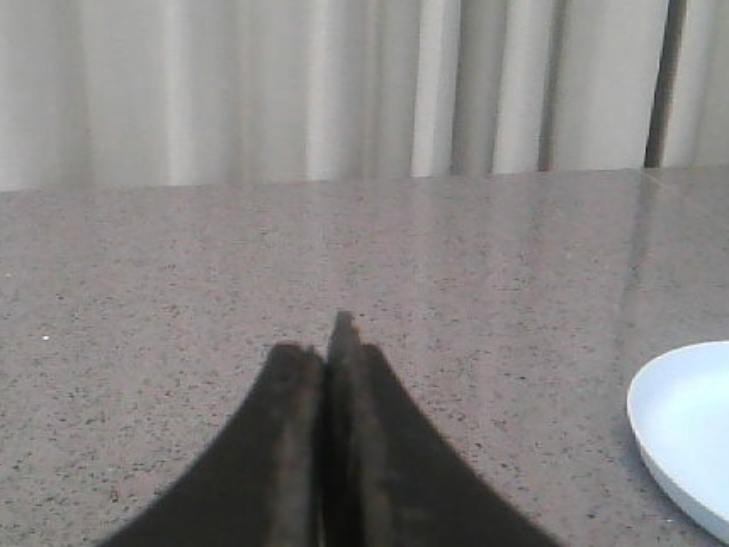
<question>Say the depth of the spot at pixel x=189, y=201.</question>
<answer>0.727 m.</answer>
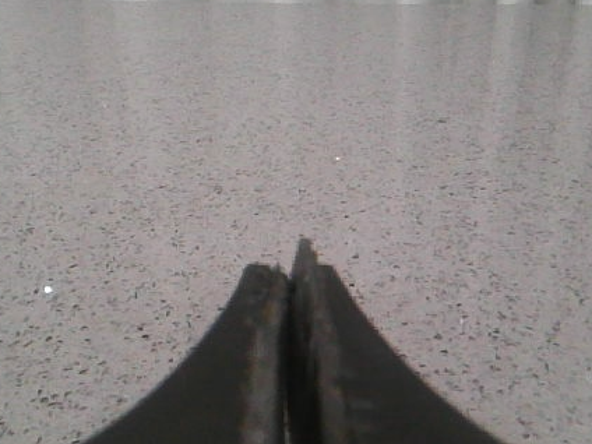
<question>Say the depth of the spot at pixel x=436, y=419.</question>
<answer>0.075 m.</answer>
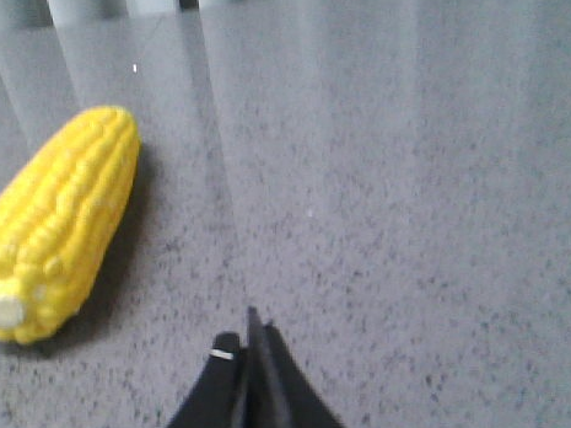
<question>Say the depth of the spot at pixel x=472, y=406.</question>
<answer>0.187 m.</answer>
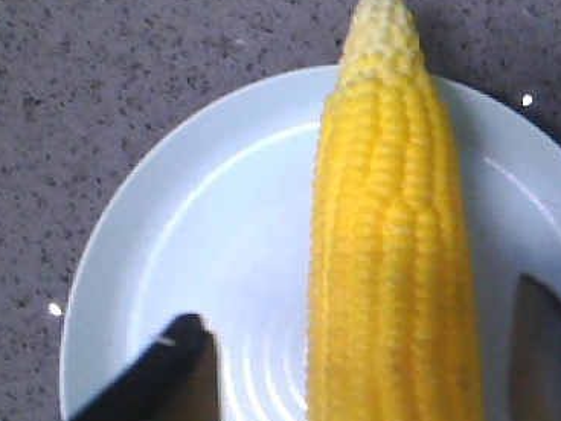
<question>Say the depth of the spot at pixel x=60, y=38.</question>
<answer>0.292 m.</answer>
